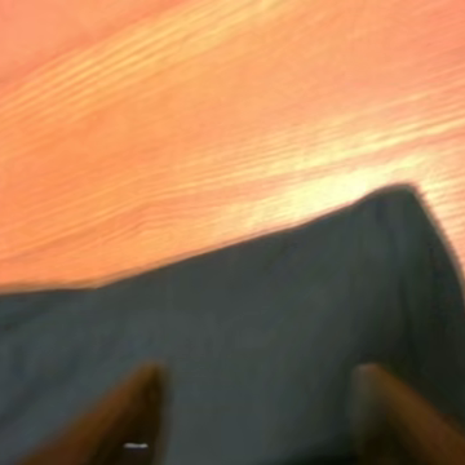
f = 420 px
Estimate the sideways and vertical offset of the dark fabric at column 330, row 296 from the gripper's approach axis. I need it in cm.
right by 4.4; down by 7.4
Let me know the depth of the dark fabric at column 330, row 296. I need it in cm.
26.1
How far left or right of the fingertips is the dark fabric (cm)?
right by 4.4
